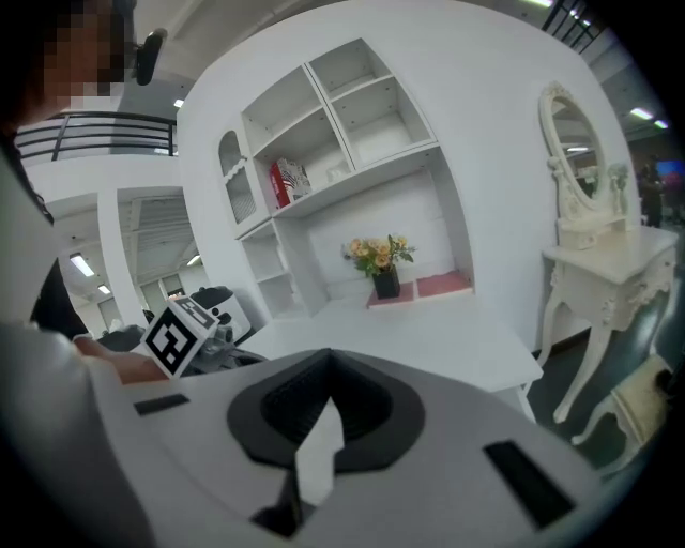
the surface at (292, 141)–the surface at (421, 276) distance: 0.88 m.
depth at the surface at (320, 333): 0.60 m.
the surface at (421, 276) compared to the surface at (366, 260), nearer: The surface at (366, 260).
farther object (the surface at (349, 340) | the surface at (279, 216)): The surface at (279, 216).
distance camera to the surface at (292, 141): 0.61 m.
